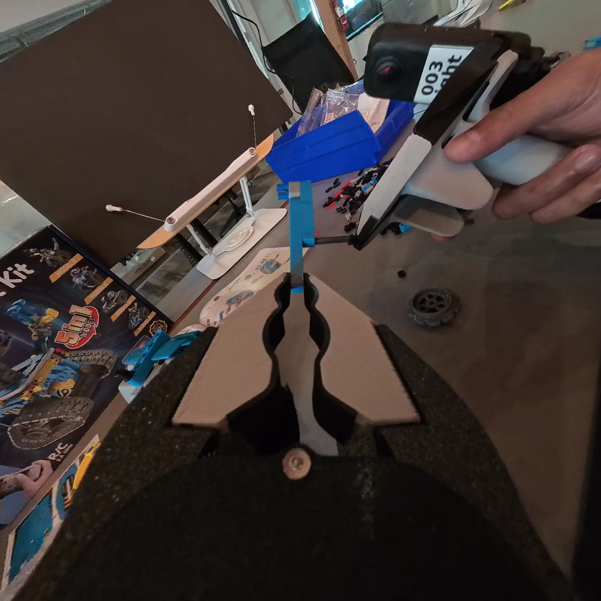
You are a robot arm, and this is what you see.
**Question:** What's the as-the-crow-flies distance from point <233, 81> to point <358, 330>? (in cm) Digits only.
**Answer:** 55.9

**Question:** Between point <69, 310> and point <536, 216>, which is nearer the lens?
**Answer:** point <536, 216>

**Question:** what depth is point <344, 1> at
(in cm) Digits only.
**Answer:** 408.0

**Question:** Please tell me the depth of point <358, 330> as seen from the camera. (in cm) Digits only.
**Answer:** 9.3

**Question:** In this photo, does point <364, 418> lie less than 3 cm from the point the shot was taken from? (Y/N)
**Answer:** N

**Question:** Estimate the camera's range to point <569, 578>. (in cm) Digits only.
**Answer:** 10.5

